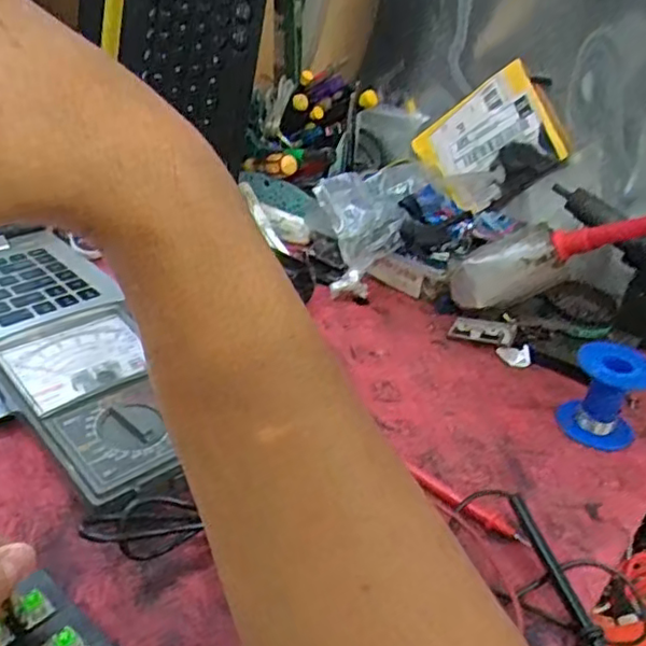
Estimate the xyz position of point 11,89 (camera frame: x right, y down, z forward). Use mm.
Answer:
(-69, -52, 153)

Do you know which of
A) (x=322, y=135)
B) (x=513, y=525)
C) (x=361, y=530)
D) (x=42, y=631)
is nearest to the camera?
(x=361, y=530)

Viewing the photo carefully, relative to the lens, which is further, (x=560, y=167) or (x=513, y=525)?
(x=560, y=167)

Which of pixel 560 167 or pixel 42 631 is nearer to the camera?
pixel 42 631

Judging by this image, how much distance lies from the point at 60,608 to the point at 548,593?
247 millimetres

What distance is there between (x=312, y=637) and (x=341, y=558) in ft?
0.092

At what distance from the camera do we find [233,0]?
2.099ft

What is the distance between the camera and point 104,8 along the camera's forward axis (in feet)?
2.215

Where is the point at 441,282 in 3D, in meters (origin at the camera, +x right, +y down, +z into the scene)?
(0.109, -0.037, 0.632)

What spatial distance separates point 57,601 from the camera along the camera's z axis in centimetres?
31.7

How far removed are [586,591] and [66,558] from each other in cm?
28.4

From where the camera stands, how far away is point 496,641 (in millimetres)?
230

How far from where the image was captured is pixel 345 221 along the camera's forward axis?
2.093ft

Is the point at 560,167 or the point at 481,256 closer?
the point at 481,256

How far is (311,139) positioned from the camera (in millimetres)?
734

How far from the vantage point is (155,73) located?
2.214 ft

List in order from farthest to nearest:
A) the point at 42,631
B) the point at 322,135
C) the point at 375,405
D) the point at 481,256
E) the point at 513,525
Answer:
the point at 322,135, the point at 481,256, the point at 375,405, the point at 513,525, the point at 42,631

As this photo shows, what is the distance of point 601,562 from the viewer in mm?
403

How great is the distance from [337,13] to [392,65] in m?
0.107

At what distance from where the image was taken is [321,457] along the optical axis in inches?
7.85

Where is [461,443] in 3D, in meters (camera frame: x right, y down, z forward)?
(0.096, 0.084, 0.479)

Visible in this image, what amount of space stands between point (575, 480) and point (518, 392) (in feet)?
0.323

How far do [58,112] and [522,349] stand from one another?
1.551 ft
